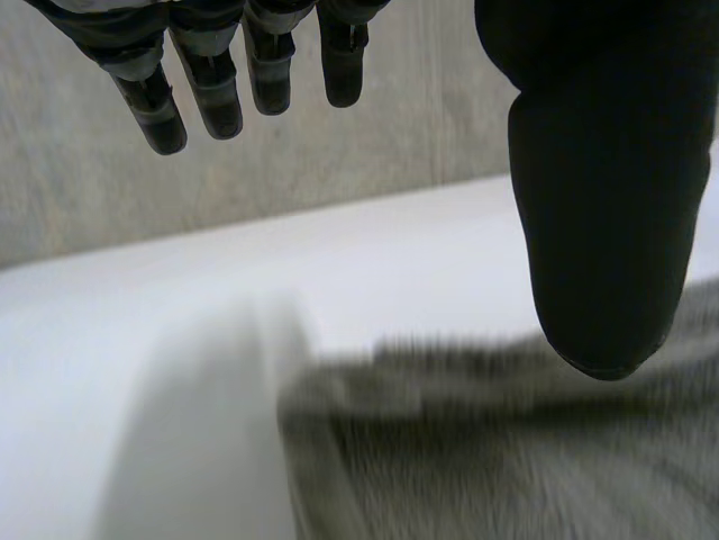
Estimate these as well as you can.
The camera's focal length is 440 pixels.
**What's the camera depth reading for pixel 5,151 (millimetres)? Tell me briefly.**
The z-distance from the camera to pixel 5,151 is 473 mm.

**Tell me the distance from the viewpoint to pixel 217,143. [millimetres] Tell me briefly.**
Pixel 217,143 has a depth from the camera of 523 mm.

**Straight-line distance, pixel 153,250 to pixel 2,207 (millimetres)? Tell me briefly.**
Between pixel 153,250 and pixel 2,207, the distance is 159 mm.

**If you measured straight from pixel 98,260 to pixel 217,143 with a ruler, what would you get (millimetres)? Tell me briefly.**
The actual distance between pixel 98,260 and pixel 217,143 is close to 196 mm.

